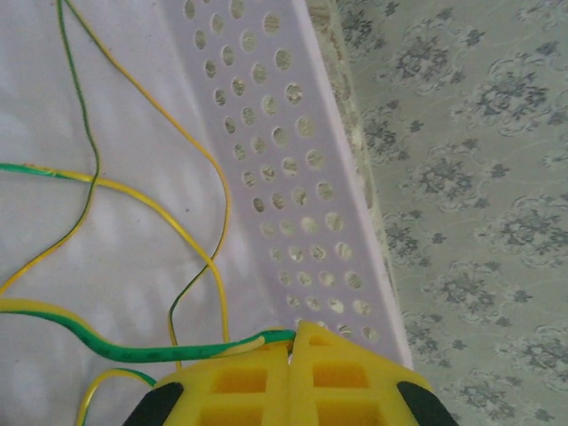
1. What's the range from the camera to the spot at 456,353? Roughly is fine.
36 cm
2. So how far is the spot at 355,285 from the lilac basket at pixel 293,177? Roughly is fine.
6 cm
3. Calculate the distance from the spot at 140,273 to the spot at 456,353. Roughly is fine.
34 cm
